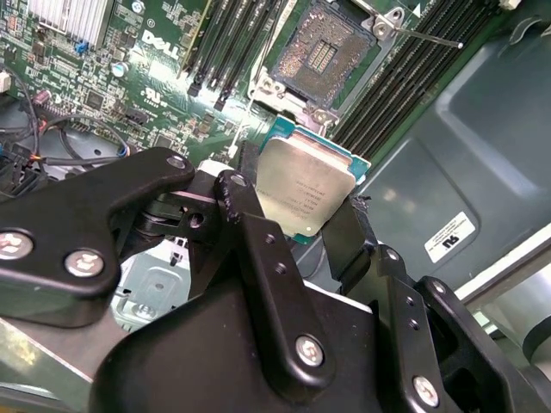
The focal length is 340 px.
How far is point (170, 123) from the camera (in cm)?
26.9
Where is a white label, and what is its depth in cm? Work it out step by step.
Pixel: (460, 227)
Edges: (429, 254), (468, 220)
Apparent size = √((468 − 429)² + (254 − 220)²) = 52 px
Real size ≈ 2.9 cm
Depth = focal length × real size ÷ apparent size = 340 × 2.9 ÷ 52 = 19.0 cm
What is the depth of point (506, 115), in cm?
19.4
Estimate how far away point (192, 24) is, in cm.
22.7
